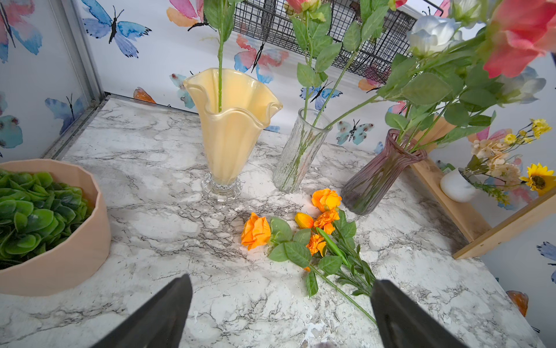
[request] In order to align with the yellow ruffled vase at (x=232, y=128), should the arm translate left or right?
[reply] Left for the yellow ruffled vase at (x=232, y=128).
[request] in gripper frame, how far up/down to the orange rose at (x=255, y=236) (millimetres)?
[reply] It's 164 millimetres down in the gripper's frame.
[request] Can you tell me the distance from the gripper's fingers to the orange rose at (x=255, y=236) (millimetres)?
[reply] approx 272 millimetres
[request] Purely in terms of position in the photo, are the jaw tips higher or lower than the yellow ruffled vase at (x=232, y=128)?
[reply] In the photo, the jaw tips appear lower than the yellow ruffled vase at (x=232, y=128).
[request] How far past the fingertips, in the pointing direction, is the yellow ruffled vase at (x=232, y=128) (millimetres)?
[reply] About 224 millimetres.
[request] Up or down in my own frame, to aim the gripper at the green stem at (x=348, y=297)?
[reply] It's down in the gripper's frame.
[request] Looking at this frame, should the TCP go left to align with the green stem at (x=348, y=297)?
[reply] no
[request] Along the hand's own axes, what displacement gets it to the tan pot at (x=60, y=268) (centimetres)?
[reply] Shift 25.4 centimetres to the left, 10.1 centimetres down and 9.4 centimetres forward.
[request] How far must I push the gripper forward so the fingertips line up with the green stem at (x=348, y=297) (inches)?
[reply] 7.0 inches more.
